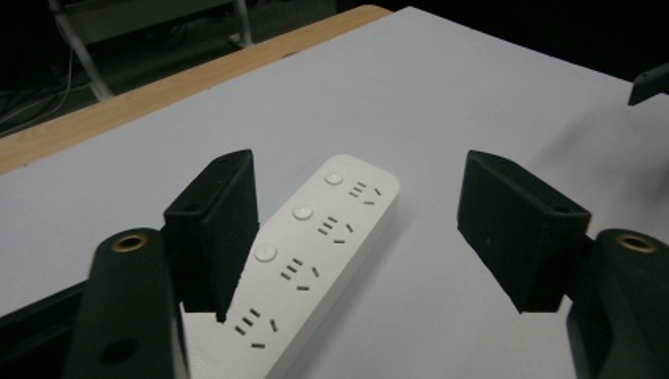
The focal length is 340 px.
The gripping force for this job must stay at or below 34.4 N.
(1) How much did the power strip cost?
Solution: Can't tell from the photo
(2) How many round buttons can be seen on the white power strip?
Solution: Three
(3) How far into the scene is the strip at x=319, y=253, counting from the camera? No need to be exact. Tell me briefly.
Solution: It's roughly 0.23 m from the lens.
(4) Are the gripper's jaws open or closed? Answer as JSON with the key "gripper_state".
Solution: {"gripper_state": "open"}
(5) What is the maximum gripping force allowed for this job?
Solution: 34.4 N
